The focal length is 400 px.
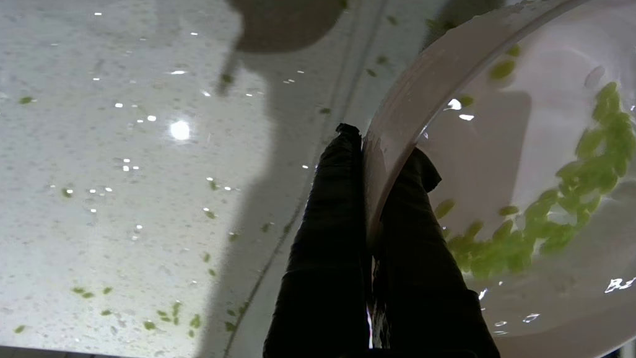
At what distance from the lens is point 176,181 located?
0.947 ft

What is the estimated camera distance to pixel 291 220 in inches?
12.53

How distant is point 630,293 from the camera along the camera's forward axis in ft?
0.592

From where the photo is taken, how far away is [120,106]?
0.265m

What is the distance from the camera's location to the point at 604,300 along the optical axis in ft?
0.602

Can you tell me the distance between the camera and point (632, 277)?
18.1 centimetres
